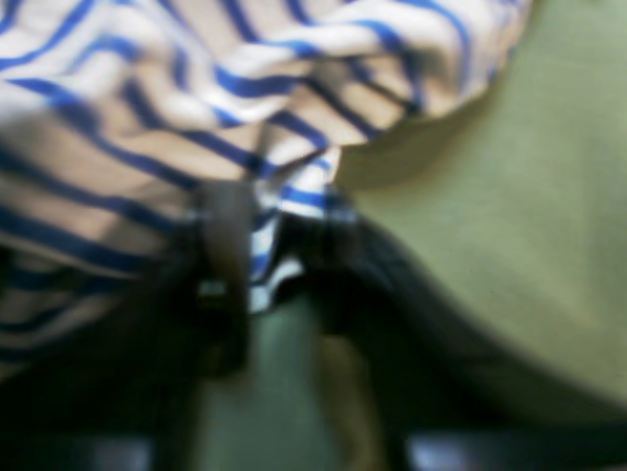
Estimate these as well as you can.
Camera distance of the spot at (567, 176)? Roughly 13.4 cm.
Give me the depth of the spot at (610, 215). Roughly 12.9 cm.
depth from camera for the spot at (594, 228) Roughly 12.9 cm.
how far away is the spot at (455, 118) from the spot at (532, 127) Roughly 2.9 cm.
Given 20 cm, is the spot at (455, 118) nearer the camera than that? Yes.
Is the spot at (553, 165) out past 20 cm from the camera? No.
